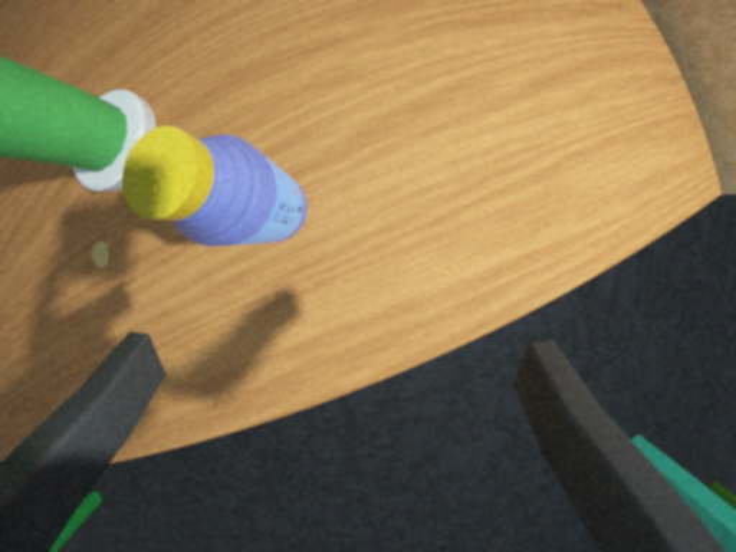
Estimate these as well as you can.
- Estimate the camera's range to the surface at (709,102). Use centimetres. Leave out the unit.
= 22.6
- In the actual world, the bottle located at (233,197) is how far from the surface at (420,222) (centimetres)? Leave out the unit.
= 15.3
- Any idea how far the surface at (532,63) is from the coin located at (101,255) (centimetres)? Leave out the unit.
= 40.9
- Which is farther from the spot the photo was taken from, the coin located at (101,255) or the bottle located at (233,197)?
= coin
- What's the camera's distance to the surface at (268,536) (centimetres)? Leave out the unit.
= 109.2
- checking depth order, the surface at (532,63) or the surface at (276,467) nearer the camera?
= surface at (532,63)
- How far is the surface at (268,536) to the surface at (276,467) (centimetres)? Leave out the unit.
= 42.2
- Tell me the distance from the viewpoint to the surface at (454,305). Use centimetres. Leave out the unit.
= 25.0
